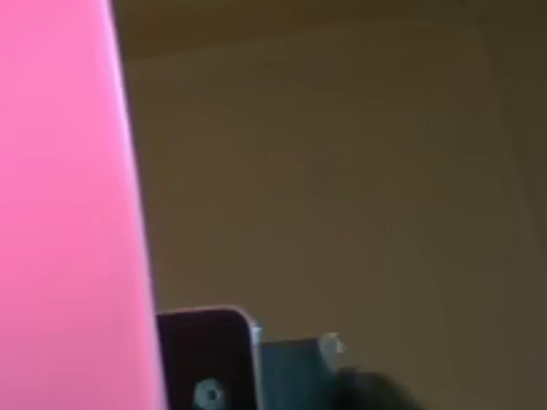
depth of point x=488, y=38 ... 0.90 metres
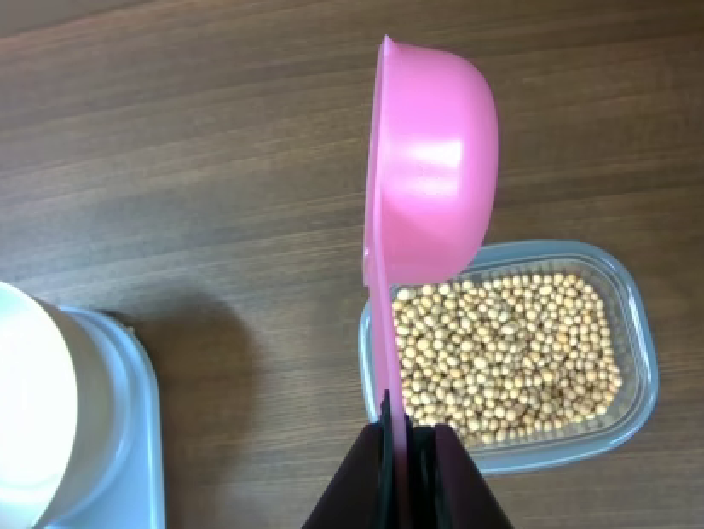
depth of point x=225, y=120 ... 0.45 metres
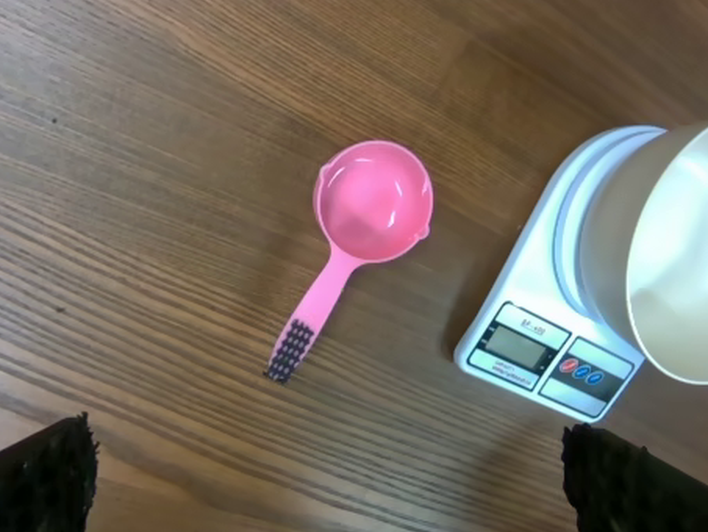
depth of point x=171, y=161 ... 0.30 metres
